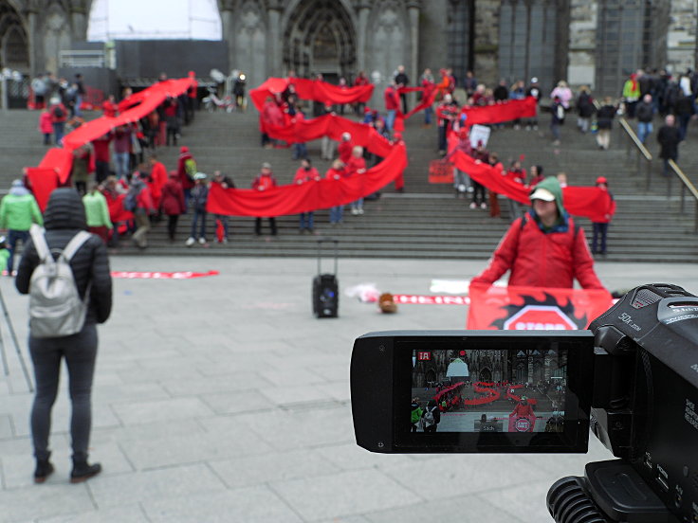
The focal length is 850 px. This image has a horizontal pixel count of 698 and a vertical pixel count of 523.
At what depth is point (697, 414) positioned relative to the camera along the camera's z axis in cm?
145

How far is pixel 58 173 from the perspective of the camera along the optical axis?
18.9 metres

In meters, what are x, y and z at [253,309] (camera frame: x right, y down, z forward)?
(-1.27, 0.64, 11.37)

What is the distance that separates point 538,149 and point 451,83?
463 cm

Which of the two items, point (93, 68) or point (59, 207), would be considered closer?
point (59, 207)

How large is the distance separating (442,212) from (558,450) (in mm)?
18018

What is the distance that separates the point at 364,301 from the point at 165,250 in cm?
697

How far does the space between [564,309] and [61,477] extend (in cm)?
338

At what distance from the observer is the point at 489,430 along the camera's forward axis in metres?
1.88

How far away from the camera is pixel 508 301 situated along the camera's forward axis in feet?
18.6

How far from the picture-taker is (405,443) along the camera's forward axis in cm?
186

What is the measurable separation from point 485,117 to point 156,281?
1426cm

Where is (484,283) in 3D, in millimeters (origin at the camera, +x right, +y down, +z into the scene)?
(903, 149, 5684)

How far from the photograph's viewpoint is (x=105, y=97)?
32469 mm

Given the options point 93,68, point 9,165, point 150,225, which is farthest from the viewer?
point 93,68

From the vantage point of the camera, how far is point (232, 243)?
1814 centimetres

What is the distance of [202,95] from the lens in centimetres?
3512

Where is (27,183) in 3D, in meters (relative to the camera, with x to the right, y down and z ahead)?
(-6.76, -1.65, 17.92)

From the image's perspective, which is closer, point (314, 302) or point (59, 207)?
point (59, 207)

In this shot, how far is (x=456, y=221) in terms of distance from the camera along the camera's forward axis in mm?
19328

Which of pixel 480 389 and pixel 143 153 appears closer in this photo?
pixel 480 389

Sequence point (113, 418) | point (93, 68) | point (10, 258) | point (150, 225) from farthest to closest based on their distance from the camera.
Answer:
point (93, 68), point (150, 225), point (10, 258), point (113, 418)

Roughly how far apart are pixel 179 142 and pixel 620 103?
15.3 metres
